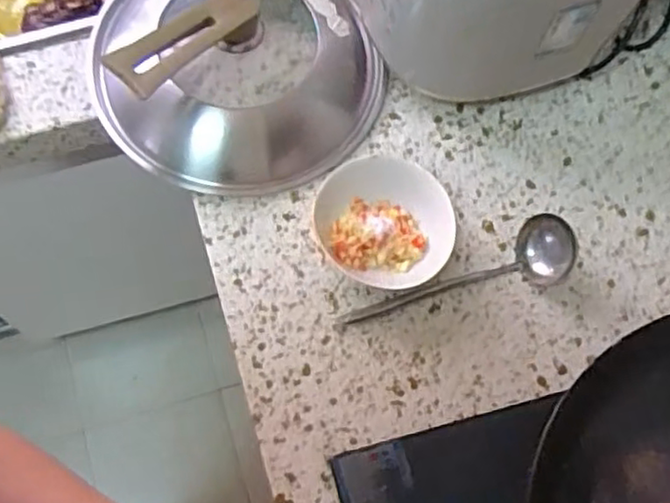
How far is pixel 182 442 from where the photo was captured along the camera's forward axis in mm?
1355

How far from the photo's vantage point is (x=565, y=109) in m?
0.77

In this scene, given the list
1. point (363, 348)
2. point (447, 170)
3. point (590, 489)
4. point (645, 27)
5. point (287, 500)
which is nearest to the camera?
point (590, 489)

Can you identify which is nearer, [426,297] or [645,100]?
[426,297]

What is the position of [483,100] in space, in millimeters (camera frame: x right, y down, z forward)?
(157, -159, 751)

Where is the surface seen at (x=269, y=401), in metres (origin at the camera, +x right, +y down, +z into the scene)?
(-0.063, 0.144, 0.623)

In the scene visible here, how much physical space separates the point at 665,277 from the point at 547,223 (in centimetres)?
13.8

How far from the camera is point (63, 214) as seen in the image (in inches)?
37.97

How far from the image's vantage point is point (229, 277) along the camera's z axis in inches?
26.26

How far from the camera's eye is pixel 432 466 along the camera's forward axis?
602 millimetres

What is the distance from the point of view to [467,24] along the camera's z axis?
0.67 meters

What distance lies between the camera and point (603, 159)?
0.76 m

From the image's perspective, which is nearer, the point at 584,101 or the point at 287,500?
the point at 287,500

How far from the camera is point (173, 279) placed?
1249 mm

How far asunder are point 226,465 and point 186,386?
18.9 centimetres

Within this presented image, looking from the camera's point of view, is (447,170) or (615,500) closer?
(615,500)

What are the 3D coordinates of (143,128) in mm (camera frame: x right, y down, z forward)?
(-220, -139, 760)

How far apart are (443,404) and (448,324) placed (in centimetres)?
8.0

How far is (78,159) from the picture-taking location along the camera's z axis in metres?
0.79

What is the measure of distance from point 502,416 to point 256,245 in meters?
0.29

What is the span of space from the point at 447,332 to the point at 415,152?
200 mm

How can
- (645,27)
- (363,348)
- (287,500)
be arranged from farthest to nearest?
(645,27)
(363,348)
(287,500)

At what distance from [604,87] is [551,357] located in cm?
31.8
